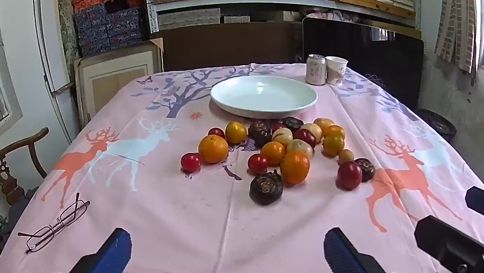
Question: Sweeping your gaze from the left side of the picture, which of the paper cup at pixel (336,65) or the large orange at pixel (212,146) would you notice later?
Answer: The paper cup.

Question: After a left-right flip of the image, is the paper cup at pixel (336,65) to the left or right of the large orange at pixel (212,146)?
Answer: Left.

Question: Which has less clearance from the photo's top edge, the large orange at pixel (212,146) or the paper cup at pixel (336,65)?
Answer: The paper cup.

